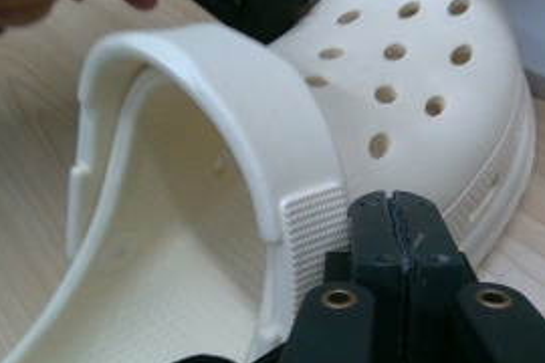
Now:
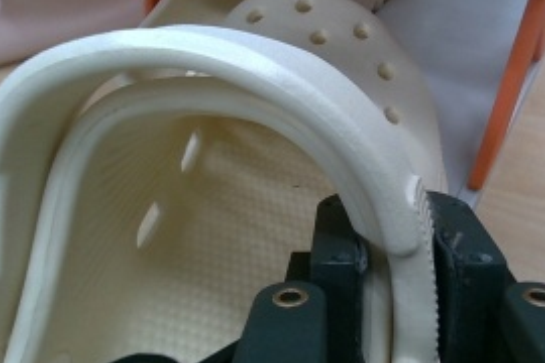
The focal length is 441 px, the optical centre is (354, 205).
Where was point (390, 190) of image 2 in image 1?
moved
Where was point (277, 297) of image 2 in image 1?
on the gripper
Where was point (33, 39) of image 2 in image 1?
out of view
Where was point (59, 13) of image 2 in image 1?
out of view
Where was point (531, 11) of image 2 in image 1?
out of view
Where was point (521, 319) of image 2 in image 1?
on the gripper
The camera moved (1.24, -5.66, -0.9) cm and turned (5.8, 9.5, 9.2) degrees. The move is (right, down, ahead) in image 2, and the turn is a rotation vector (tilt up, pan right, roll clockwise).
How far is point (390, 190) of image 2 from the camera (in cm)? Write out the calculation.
In image 1: it moved, so can't triangulate
Estimated depth ≈ 7.8 cm
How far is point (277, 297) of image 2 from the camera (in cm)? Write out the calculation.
In image 1: it moves with the camera, so can't triangulate
Estimated depth ≈ 7.2 cm
